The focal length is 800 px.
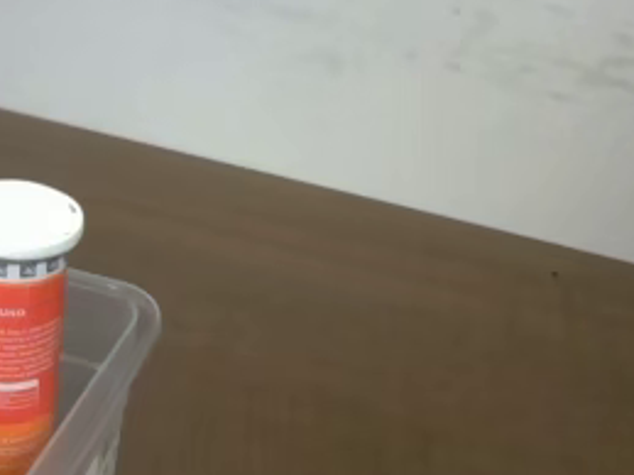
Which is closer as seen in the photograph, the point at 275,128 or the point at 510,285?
the point at 510,285

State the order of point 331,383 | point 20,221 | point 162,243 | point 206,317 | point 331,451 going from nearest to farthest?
point 20,221, point 331,451, point 331,383, point 206,317, point 162,243

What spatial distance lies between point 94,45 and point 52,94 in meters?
0.055

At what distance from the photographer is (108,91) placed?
2.078 feet

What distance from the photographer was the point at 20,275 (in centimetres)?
21.2

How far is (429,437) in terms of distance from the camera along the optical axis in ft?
1.260

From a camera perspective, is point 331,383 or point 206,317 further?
point 206,317

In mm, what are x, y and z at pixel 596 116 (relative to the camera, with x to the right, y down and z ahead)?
(207, -89, 578)

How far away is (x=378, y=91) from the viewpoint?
0.599 m

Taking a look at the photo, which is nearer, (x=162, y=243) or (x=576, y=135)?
(x=162, y=243)

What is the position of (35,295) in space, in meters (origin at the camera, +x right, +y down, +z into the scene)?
(-0.075, 0.016, 0.218)

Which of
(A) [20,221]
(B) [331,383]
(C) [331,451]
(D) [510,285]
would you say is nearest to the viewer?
(A) [20,221]

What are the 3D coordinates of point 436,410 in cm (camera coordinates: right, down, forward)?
(6.3, 8.9, 40.3)

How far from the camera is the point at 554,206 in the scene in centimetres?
61.1

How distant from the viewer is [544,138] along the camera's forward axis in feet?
1.939

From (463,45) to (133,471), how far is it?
384 millimetres

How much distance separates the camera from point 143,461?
337 millimetres

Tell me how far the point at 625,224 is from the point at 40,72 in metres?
0.469

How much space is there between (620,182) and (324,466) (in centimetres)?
36.4

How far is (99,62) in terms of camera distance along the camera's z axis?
624 millimetres

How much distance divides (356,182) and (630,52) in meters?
0.223

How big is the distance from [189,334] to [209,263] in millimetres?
79

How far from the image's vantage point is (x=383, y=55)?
1.927 ft
